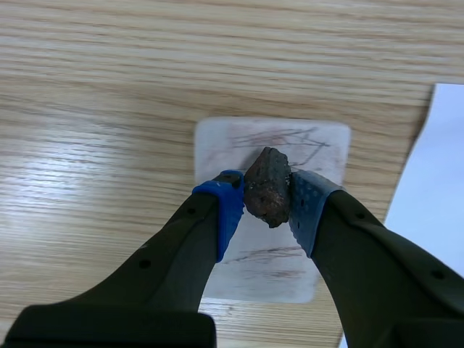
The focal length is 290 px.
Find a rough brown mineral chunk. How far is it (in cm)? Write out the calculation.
Location: (267, 180)
Edge pixels: (244, 187), (288, 188)
Size in pixels = √((288 - 244)² + (188 - 187)²) = 44 px
Physical size ≈ 2.0 cm
Distance = focal length × physical size / size in pixels = 290 × 2.0 / 44 = 13.2 cm
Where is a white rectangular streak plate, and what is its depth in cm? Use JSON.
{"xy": [235, 148], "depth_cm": 11.6}
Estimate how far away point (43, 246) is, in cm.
16.4
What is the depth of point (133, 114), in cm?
12.6
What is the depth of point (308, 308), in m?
0.176
